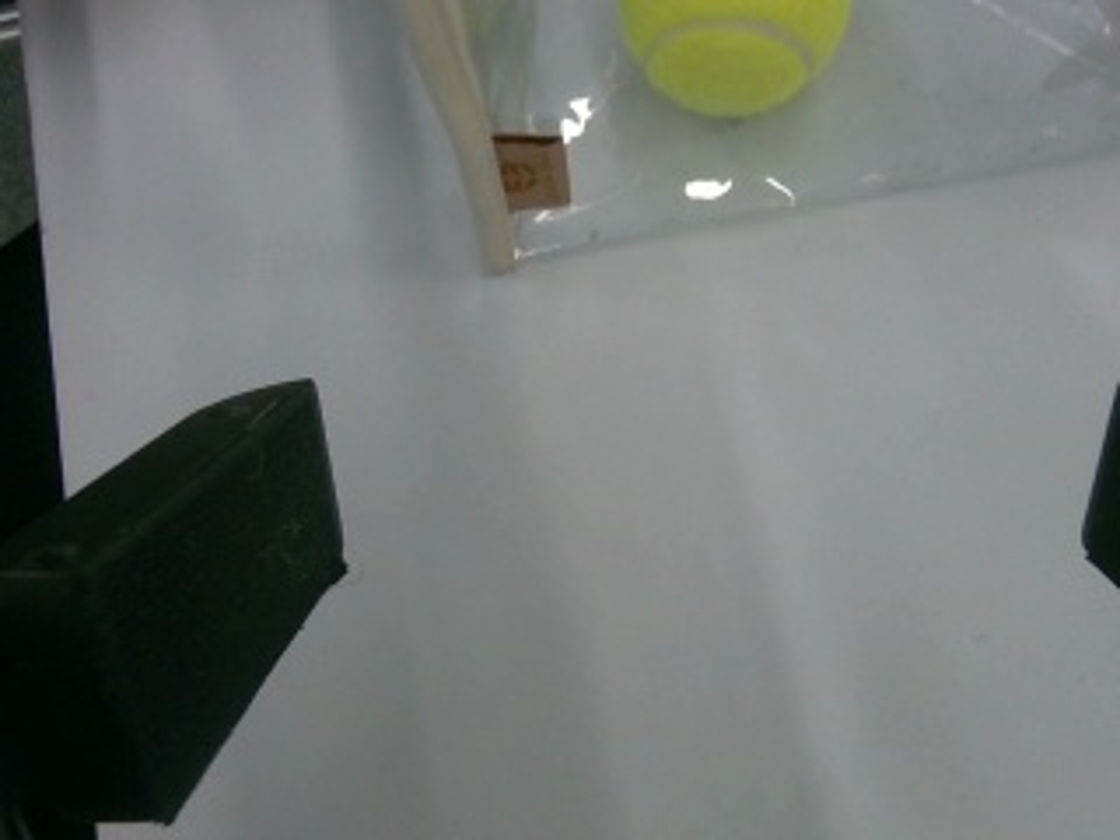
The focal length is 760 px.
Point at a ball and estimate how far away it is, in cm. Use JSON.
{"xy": [729, 54], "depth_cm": 21.0}
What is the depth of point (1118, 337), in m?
0.229
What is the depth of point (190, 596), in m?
0.064
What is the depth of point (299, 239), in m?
0.245
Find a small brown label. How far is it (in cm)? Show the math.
Location: (530, 169)
Edges: (501, 173), (563, 167)
Apparent span = sqrt((563 - 501)^2 + (173 - 167)^2) = 62 px
Physical span ≈ 1.6 cm
Distance from the camera = focal length * physical span / apparent span = 760 * 1.6 / 62 = 19.6 cm
